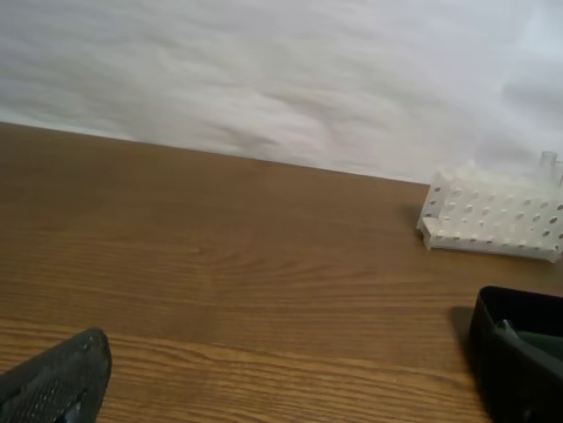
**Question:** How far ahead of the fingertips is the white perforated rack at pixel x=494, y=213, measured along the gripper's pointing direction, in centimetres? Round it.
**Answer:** I'd say 35 centimetres.

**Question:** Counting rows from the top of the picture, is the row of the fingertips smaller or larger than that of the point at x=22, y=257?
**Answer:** The row number is larger for the fingertips.

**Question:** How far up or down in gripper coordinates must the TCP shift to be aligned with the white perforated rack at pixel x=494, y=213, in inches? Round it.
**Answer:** Move 5 inches down.

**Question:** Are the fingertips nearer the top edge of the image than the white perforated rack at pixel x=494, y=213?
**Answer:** No.

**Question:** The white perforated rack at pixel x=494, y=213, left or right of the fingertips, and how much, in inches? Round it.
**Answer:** From here, 9 inches right.

